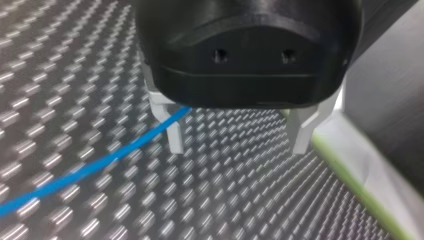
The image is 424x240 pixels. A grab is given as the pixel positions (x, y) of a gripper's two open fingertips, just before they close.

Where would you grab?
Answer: [[99, 143], [129, 175]]

